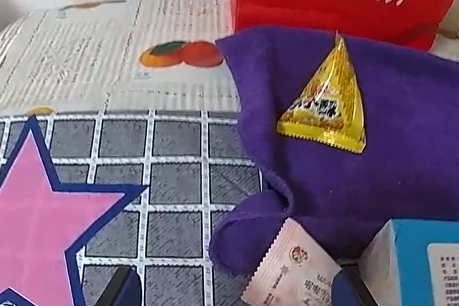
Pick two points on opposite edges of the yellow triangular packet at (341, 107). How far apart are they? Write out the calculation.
Physical size ~ 5.5 cm
Edge pixels: (307, 83), (365, 124)
Apparent size = sqrt((365 - 307)**2 + (124 - 83)**2) = 71 px
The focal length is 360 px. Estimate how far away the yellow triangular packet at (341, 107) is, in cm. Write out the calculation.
Distance = focal length * physical size / apparent size = 360 * 5.5 / 71 = 27.9 cm
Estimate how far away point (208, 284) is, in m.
0.215
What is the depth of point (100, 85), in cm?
30.5
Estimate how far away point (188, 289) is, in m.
0.213
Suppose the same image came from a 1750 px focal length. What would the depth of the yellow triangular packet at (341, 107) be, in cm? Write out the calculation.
Distance = focal length * physical size / apparent size = 1750 * 5.5 / 71 = 135.6 cm
